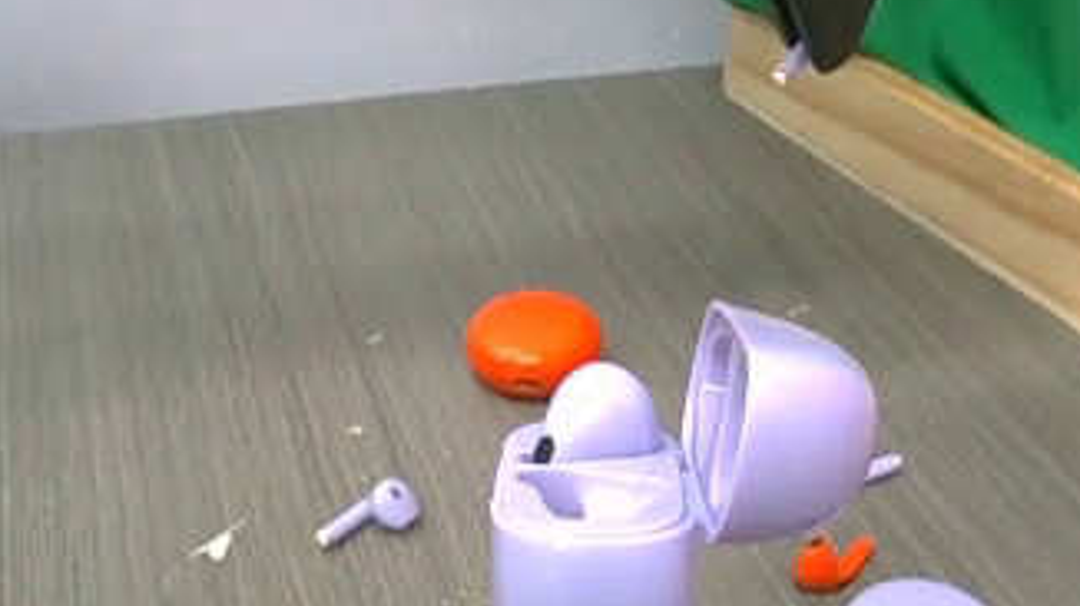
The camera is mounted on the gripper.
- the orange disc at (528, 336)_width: 4.7 cm
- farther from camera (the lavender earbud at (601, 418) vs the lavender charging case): the lavender earbud
